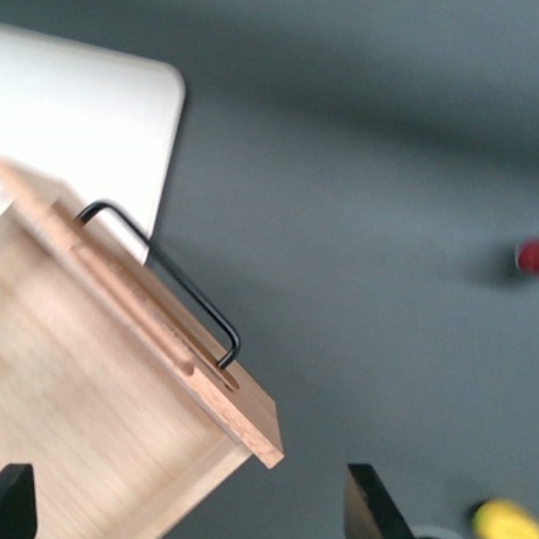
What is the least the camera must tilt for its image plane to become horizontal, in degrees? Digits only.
5
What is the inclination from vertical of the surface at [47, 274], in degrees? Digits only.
87
